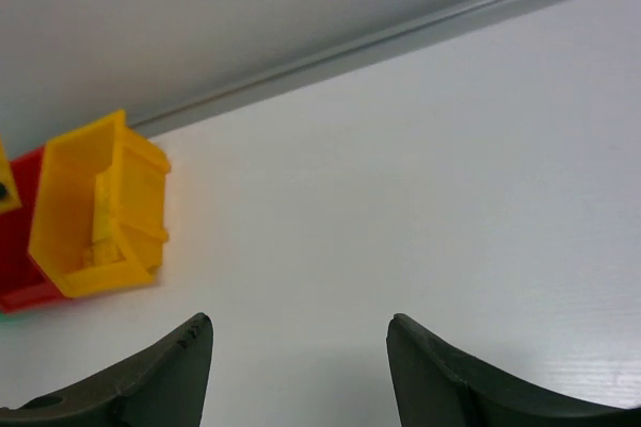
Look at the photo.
The yellow bin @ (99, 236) appears at a camera distance of 19.4 in.
Taken left-right from the claw, the yellow bin is located 9.4 in left.
